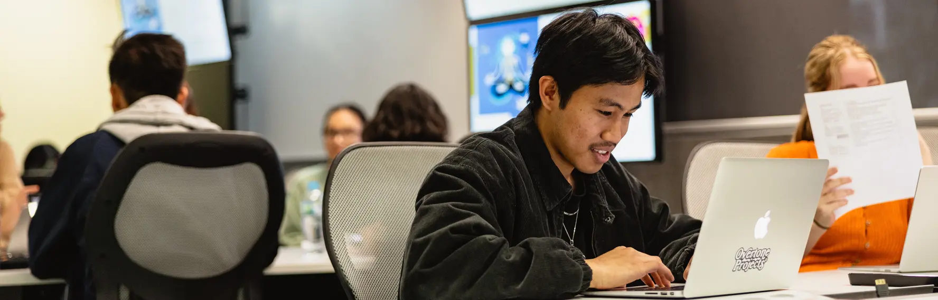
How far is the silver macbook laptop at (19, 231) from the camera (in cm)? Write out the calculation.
Edges: (23, 208), (19, 258)
Physical span ≈ 14.0 cm
Apparent span = √((23 − 19)² + (258 − 208)²) = 50 px
Focal length ≈ 810 px
Distance = focal length × physical span / apparent span = 810 × 14.0 / 50 = 226.8 cm
